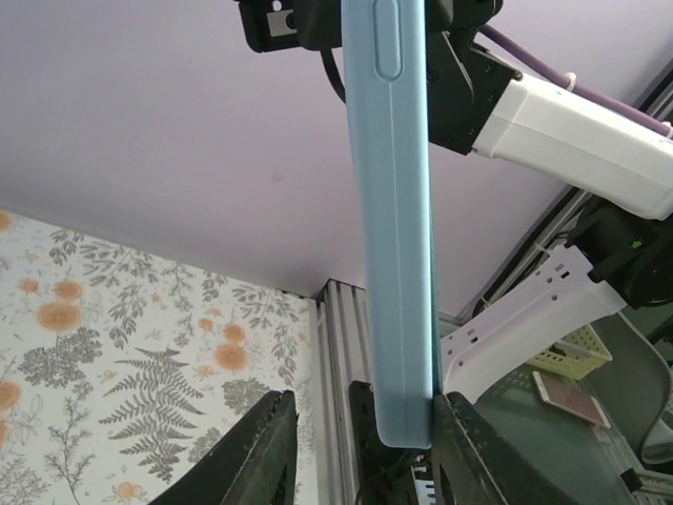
lens-to-spot at column 48, row 323 distance ... 502 mm.
nearest to cam (the spot at column 67, row 200|the spot at column 48, row 22) ... The spot at column 48, row 22.
the spot at column 147, row 89 depth from viewpoint ... 583 mm.
farther from camera (the spot at column 408, row 460 vs the spot at column 428, row 305) ... The spot at column 408, row 460.
the spot at column 398, row 158 distance from viewpoint ... 82 mm.
range the spot at column 48, row 22 to the spot at column 67, row 200 ... 234 mm.
